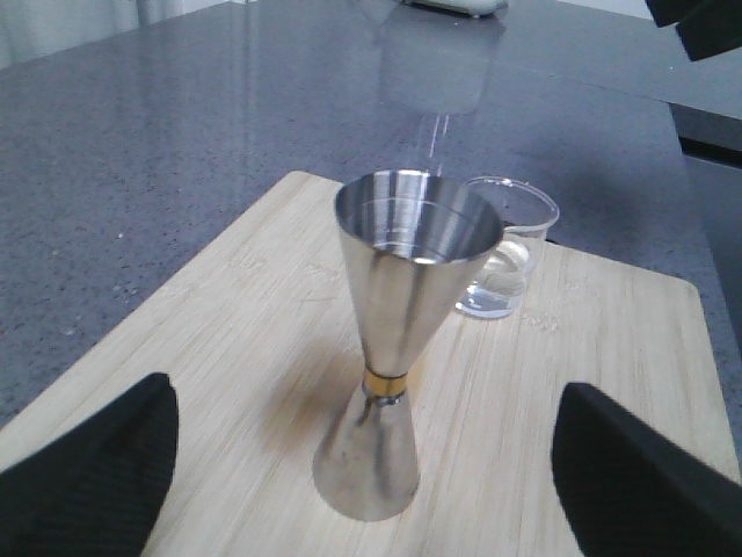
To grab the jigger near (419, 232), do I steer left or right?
Right, judging by the image.

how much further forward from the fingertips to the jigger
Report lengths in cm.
Estimated 7.0 cm.

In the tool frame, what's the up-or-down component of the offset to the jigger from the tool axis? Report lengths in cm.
Jog 1.7 cm up.

